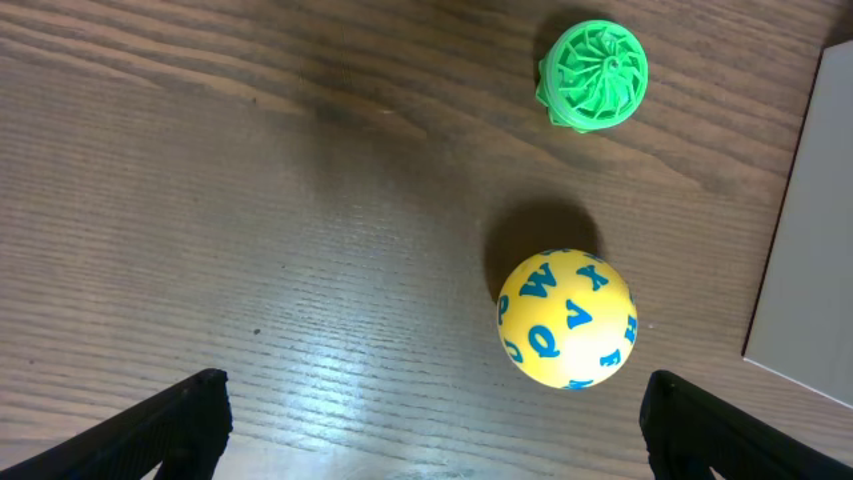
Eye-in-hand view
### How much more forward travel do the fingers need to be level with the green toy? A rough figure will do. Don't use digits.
one hundred fifty-one millimetres

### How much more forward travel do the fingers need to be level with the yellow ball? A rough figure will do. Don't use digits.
seventy-nine millimetres

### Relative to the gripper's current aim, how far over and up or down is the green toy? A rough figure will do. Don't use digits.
right by seventy-nine millimetres and up by fifty-six millimetres

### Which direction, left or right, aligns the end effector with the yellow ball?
right

